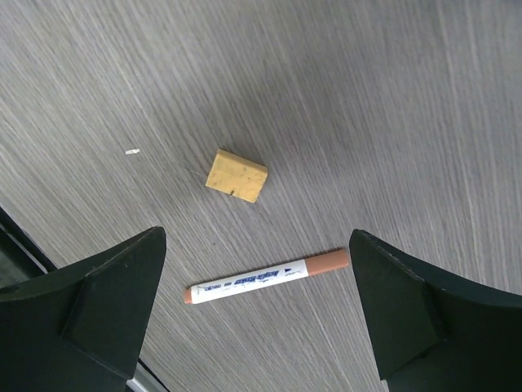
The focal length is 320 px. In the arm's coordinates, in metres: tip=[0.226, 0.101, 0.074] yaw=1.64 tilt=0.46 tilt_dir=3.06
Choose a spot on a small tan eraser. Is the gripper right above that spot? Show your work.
Small tan eraser: at (236, 175)
Going straight down, the gripper lands at: (251, 191)
Offset right in the picture ≈ -0.009 m
Offset up in the picture ≈ 0.011 m
Picture right, in the arm's axes = (cos(yaw), sin(yaw)) = (cos(1.64), sin(1.64)) = (-0.069, 0.998)
Picture up, in the arm's axes = (-sin(yaw), cos(yaw)) = (-0.998, -0.069)
Move = offset right * picture right + offset up * picture up = -0.009 * (-0.069, 0.998) + 0.011 * (-0.998, -0.069) = (-0.010, -0.010) m
New position = tip + move = (0.226, 0.101) + (-0.010, -0.010) = (0.216, 0.091) m
Length of the move = sqrt((-0.010)^2 + (-0.010)^2) = 0.014 m
Lined up (within 0.02 m)? 0.014 < 0.02, so yes
